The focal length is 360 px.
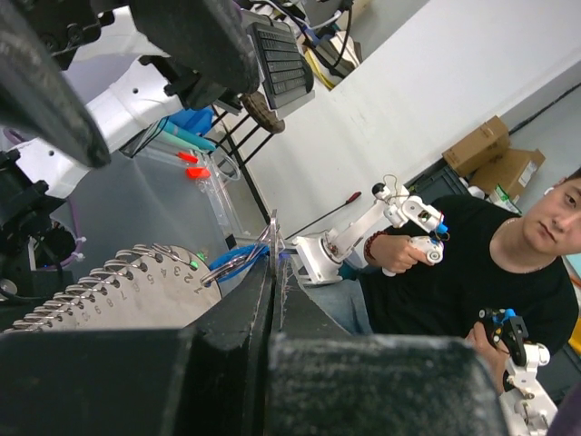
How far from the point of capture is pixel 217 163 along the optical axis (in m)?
1.060

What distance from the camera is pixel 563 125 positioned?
191.7 centimetres

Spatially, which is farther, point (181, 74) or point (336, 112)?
point (336, 112)

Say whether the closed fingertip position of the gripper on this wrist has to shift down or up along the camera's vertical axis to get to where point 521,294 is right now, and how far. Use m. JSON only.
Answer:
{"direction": "down", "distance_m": 0.167}

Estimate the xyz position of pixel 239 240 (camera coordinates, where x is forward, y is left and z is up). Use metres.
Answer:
(0.873, 0.120, -0.044)

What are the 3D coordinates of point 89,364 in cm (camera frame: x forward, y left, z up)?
(3.1, 1.8, -1.3)

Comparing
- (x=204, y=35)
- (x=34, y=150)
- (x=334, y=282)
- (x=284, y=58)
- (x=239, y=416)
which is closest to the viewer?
(x=239, y=416)

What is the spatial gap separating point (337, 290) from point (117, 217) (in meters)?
0.650

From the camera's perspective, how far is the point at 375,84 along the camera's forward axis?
237.0 centimetres

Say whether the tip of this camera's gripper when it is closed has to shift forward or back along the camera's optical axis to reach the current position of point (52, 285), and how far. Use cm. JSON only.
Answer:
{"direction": "forward", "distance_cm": 35.5}

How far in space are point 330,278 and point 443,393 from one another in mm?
1053

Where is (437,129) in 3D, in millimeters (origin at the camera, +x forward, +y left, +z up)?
(2103, -880, 548)

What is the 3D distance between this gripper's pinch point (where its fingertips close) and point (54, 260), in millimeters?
511

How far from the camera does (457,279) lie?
97.9 centimetres

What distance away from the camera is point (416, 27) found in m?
2.244

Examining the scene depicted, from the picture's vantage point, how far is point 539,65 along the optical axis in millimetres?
1827

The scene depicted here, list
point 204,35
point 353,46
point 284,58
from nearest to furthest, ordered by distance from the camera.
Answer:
point 204,35 < point 284,58 < point 353,46

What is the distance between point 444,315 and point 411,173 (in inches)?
52.01

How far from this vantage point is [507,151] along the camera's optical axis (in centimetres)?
203.4

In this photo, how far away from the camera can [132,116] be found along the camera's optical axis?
1.373ft

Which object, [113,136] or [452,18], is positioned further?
[452,18]

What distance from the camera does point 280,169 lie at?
9.043 ft

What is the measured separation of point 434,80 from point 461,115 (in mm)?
294

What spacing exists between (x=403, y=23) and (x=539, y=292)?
7.293 feet

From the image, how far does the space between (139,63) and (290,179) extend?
228.9cm

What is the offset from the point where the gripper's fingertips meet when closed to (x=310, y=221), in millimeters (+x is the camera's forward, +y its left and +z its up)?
(2398, -164, 23)

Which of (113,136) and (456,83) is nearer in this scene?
(113,136)
